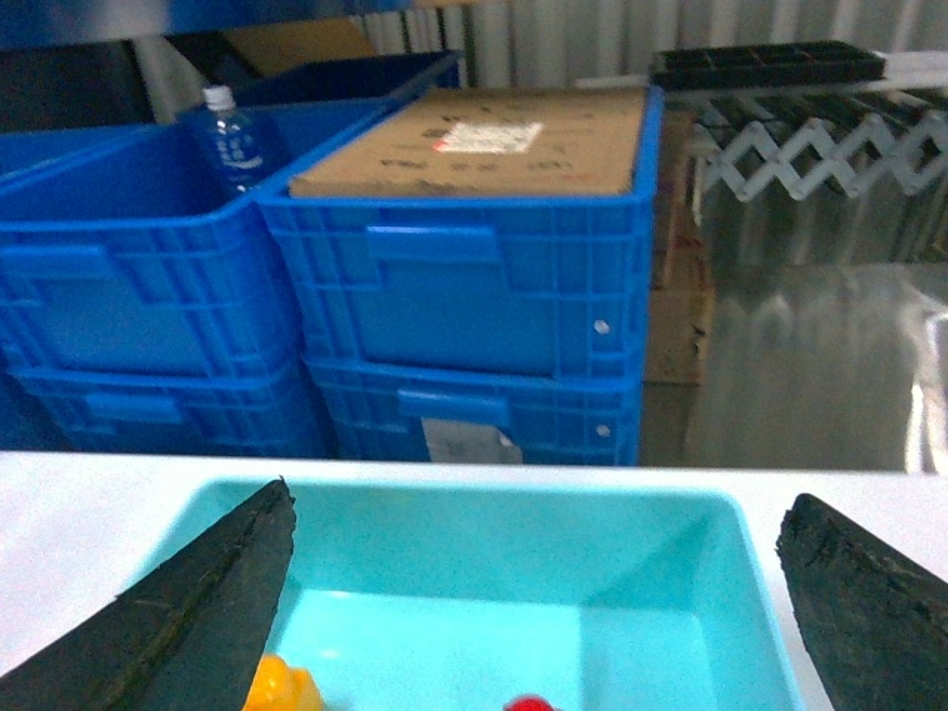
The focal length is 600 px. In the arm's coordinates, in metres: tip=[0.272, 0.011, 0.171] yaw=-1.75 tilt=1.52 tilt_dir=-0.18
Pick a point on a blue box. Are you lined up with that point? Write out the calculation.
Blue box: at (696, 511)
Going straight down, the gripper lands: below the image
Error right in the image ≈ 0.089 m
Error up in the image ≈ 0.160 m
Image right, in the arm's axes = (cos(yaw), sin(yaw)) = (cos(-1.75), sin(-1.75)) = (-0.178, -0.984)
Image up, in the arm's axes = (-sin(yaw), cos(yaw)) = (0.984, -0.178)
Move = error right · image right + error up · image up = 0.089 · (-0.178, -0.984) + 0.160 · (0.984, -0.178) = (0.142, -0.116) m
Target = tip + move = (0.272, 0.011) + (0.142, -0.116) = (0.414, -0.105) m
Distance to move = √(0.142² + (-0.116)²) = 0.183 m
Lined up (within 0.02 m)? 0.183 ≥ 0.02, so no
